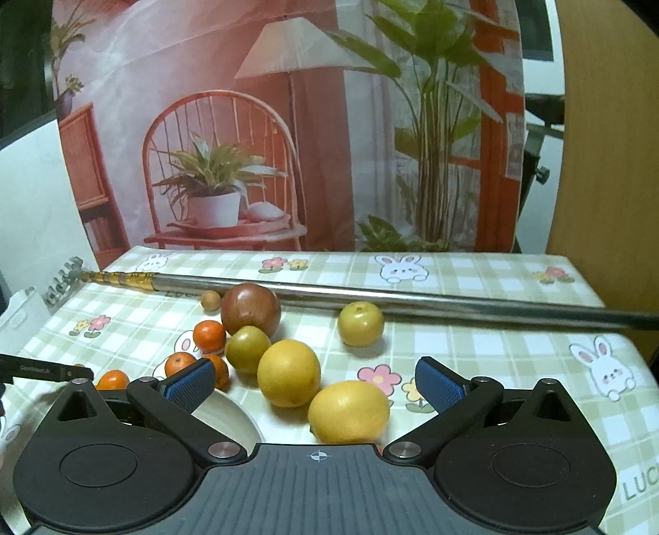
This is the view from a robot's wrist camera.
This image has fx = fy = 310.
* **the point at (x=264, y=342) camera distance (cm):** 28.3
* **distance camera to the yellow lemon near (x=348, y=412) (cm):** 19.6
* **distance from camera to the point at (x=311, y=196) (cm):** 65.5
